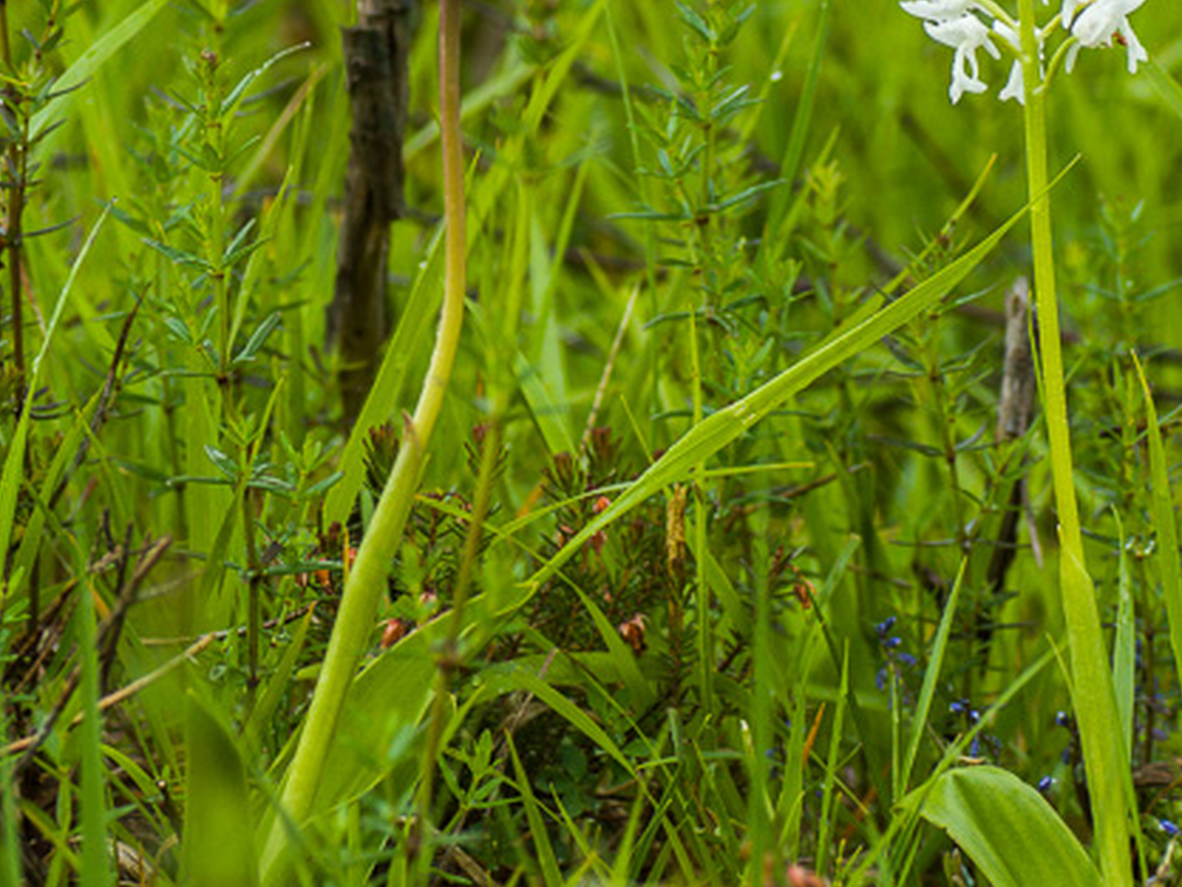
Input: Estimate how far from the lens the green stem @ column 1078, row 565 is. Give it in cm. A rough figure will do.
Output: 51 cm.
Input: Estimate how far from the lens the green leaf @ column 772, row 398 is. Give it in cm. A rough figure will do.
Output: 54 cm.
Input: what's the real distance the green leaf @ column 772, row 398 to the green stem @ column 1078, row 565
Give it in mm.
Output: 73 mm.
